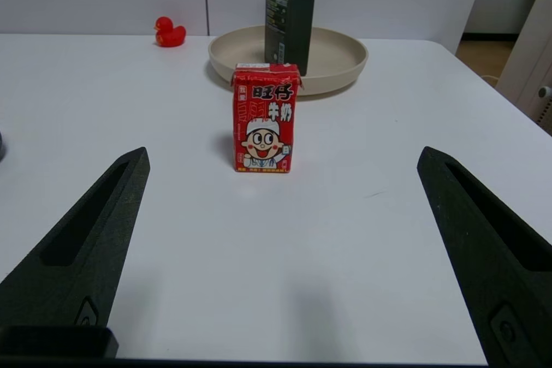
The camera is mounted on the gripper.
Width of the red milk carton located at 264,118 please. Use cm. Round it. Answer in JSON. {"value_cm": 5}
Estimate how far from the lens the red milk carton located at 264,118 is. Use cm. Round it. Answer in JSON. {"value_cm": 29}
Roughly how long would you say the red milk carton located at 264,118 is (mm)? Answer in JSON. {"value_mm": 92}
